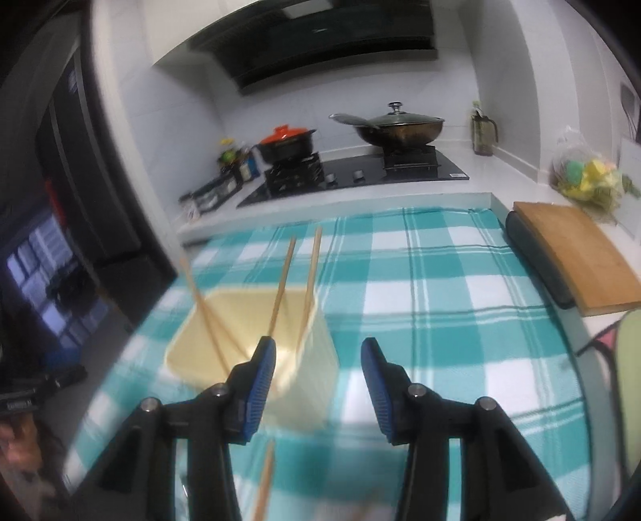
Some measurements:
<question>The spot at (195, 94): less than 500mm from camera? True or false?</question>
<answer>false</answer>
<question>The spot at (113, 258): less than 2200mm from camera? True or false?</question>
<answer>true</answer>
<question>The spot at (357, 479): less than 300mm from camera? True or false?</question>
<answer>true</answer>
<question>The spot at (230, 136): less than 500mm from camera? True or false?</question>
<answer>false</answer>
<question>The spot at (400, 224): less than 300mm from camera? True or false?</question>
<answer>false</answer>
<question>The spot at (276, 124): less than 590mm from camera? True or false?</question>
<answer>false</answer>
